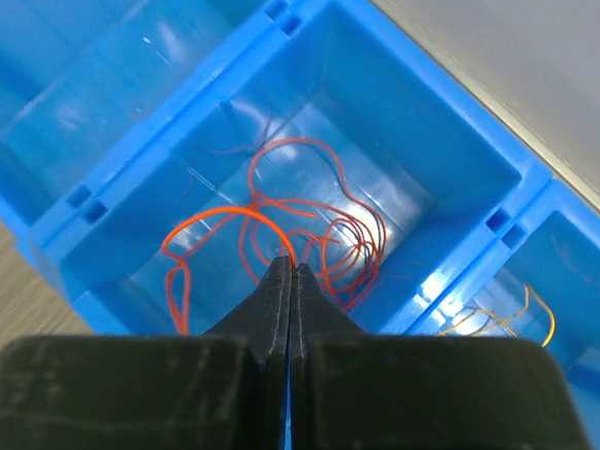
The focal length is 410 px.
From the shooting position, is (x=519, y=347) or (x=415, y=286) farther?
(x=415, y=286)

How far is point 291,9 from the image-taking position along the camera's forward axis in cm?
20.5

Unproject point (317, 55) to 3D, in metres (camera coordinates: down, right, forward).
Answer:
(-0.103, 0.010, 0.244)

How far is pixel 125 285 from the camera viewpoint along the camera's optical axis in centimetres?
29.0

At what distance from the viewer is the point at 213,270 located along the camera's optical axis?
30.1 centimetres

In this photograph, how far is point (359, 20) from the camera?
207 mm

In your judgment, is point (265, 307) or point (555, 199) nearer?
point (265, 307)

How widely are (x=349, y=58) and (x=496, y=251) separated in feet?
0.45

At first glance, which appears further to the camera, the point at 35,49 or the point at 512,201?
the point at 35,49

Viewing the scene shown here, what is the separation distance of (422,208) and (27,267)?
30.3cm

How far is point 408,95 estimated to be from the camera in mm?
224

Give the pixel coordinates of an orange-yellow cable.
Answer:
(550, 320)

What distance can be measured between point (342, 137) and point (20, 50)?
23.1 cm

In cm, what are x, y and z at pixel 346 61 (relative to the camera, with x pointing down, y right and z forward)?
(-9.9, 2.8, 24.4)

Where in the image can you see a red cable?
(297, 151)

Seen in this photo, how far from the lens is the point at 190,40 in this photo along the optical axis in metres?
0.32

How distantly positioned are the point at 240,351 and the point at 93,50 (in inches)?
13.60

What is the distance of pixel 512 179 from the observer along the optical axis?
0.21m

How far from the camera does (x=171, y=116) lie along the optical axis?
0.20 meters
